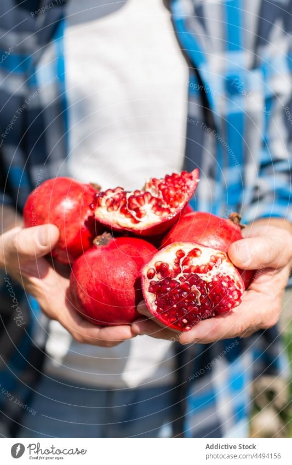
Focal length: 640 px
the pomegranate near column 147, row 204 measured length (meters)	0.080
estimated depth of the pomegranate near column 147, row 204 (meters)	0.496
